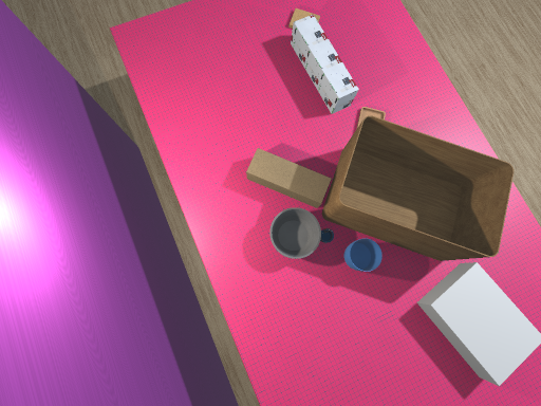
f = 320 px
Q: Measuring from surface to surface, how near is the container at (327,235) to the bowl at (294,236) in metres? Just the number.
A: 0.015
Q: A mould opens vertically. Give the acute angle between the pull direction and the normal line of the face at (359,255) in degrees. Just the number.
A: 0
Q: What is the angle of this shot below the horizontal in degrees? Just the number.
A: 77
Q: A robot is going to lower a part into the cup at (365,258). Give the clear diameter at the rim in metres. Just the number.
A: 0.077
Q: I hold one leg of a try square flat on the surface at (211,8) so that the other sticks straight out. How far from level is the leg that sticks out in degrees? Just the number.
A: 90
